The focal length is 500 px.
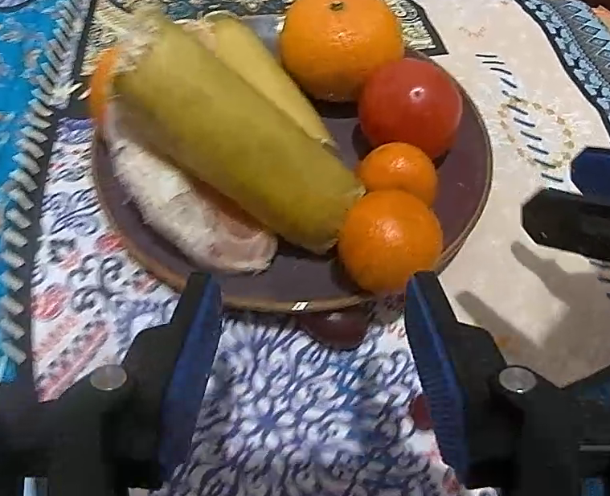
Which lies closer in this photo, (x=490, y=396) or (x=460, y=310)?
(x=490, y=396)

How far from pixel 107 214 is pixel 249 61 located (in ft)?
0.334

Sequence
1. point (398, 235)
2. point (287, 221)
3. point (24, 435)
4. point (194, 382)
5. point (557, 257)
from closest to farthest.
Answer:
point (24, 435) < point (194, 382) < point (398, 235) < point (287, 221) < point (557, 257)

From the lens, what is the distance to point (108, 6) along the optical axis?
0.980 feet

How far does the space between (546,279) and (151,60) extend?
7.87 inches

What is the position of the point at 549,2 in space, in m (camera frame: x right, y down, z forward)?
(0.208, -0.198, 0.341)

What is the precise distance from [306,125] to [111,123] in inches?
3.32

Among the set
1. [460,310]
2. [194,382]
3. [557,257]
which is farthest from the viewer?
[557,257]

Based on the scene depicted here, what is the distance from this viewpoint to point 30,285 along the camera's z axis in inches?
7.20

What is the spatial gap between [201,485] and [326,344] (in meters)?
0.074

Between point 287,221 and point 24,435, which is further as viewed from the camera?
point 287,221

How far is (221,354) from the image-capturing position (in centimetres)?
19.1

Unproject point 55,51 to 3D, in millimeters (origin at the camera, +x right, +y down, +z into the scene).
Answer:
(-150, -110, 249)

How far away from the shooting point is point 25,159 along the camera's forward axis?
20.8 centimetres

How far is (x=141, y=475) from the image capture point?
0.071 meters

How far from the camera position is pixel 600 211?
12.4cm

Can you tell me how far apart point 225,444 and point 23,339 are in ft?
0.295

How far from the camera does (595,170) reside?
0.517 ft

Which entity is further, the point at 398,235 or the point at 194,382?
the point at 398,235

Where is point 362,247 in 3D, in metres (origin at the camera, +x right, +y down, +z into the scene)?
(0.019, 0.000, 0.165)

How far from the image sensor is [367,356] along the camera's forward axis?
0.653 feet

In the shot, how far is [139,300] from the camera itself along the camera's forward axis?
191mm
